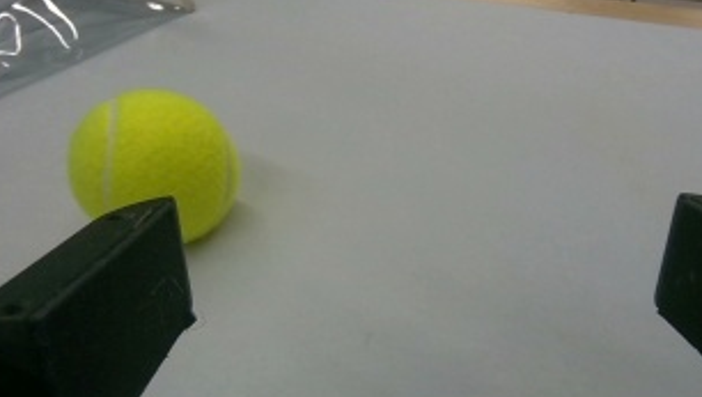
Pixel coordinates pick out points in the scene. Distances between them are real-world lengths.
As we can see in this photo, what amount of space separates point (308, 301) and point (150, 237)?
4.78 inches

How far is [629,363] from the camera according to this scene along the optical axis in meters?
0.161

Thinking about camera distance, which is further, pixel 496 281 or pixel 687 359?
pixel 496 281

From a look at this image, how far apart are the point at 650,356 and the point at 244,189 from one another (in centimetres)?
19.5

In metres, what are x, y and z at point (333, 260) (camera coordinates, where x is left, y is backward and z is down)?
(0.007, -0.214, 0.027)

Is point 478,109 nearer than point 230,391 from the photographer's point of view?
No

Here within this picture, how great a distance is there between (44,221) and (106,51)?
0.219 m

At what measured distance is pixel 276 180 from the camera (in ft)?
0.865

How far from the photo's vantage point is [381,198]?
0.794 feet

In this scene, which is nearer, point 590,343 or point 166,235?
point 166,235

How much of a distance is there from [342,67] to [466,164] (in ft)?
0.460

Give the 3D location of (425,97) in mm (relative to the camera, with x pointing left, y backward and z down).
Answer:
(-47, -312, -63)

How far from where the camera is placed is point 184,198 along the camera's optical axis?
205 mm

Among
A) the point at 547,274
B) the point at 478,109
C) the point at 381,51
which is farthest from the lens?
the point at 381,51

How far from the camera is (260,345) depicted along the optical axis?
18.5 cm

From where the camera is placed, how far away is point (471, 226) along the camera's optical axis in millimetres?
221

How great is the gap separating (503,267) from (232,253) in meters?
0.118

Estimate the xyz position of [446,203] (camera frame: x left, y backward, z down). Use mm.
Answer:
(-46, -235, 2)

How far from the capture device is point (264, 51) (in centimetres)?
39.3

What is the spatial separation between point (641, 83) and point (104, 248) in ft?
1.050

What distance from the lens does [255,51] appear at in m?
0.395

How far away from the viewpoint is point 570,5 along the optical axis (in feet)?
1.474

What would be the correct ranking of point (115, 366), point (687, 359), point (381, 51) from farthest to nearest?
1. point (381, 51)
2. point (687, 359)
3. point (115, 366)
